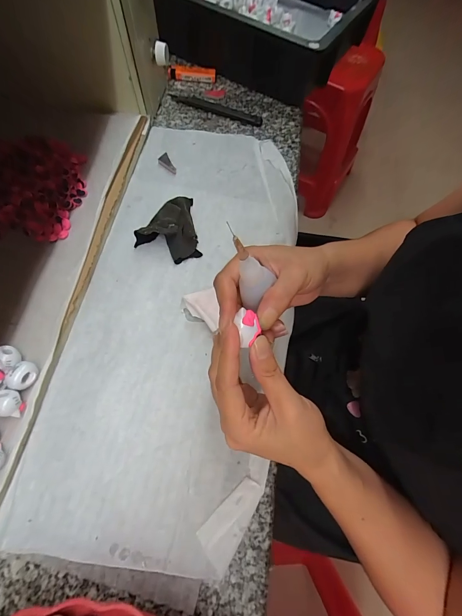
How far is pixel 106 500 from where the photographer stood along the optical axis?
24.9cm

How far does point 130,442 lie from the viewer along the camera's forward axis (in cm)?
26.7

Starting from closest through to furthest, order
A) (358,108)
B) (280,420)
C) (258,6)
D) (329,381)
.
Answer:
(280,420) → (329,381) → (258,6) → (358,108)

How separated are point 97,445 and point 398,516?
259 mm

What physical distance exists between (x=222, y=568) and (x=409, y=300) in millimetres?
263

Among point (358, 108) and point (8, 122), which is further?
point (358, 108)

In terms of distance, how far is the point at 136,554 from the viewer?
0.773ft

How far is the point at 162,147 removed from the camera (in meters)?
0.424

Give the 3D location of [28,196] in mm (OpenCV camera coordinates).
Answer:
(-236, -130, 345)

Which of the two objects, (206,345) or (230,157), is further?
(230,157)

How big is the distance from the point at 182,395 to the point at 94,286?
0.158 meters

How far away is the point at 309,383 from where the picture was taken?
0.365 m

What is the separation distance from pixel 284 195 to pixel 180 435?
32.2 centimetres

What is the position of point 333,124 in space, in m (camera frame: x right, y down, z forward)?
(0.403, -0.725, 1.167)

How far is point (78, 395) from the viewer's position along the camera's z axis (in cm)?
28.4

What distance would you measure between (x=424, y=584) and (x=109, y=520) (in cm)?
25.0

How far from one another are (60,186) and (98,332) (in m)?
0.191

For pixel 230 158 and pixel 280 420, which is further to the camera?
pixel 230 158

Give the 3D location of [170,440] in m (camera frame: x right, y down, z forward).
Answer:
(-0.055, 0.121, 0.269)

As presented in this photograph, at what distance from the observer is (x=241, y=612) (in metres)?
0.227

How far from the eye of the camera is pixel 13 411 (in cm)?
25.1

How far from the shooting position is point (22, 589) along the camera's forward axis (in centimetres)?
22.9

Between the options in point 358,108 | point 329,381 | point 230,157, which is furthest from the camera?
point 358,108
